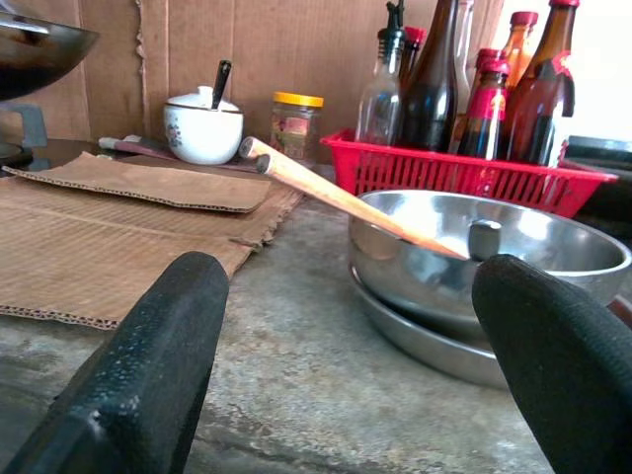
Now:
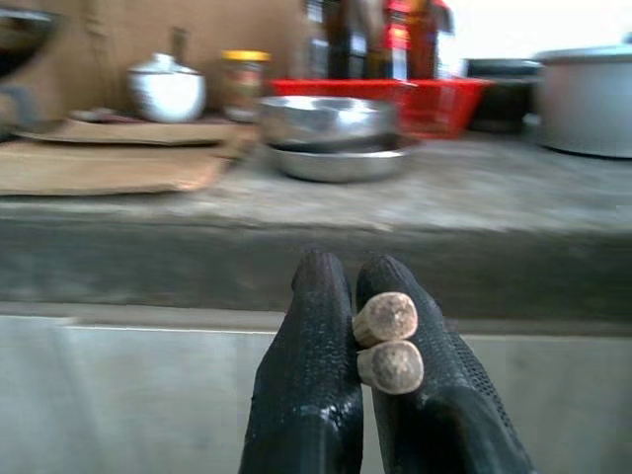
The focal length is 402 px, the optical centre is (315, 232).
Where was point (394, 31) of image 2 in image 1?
[491, 96]
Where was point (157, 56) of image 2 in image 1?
[199, 88]
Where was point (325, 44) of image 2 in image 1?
[397, 101]
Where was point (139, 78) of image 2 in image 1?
[175, 112]
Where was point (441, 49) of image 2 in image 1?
[552, 127]
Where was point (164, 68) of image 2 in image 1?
[205, 103]
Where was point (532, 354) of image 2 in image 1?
out of view
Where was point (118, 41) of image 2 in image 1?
[160, 66]
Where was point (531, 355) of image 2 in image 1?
out of view
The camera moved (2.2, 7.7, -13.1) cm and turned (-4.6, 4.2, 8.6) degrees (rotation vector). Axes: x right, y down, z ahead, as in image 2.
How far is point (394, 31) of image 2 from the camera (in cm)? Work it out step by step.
Same point in image 1: (491, 96)
Lens distortion: small
Without the rotation = (491, 96) rotated by (4.6, -4.2, -8.6) degrees = (438, 40)
Disparity in x = 438 - 394 = 44 px
Pixels from centre = 438 - 315 = 123 px
Depth = (focal length * move right - pixels from centre * move ahead) / disparity = (402 * 2.2 - 123 * (-13.1)) / 44 = (884.4 - (-1611.3)) / 44 = 2495.7 / 44 = 56.7 cm
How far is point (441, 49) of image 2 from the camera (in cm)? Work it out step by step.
Same point in image 1: (552, 127)
Lens distortion: small
Without the rotation = (552, 127) rotated by (4.6, -4.2, -8.6) degrees = (500, 64)
Disparity in x = 500 - 441 = 59 px
Pixels from centre = 500 - 315 = 185 px
Depth = (focal length * move right - pixels from centre * move ahead) / disparity = (402 * 2.2 - 185 * (-13.1)) / 59 = (884.4 - (-2423.5)) / 59 = 3307.9 / 59 = 56.1 cm
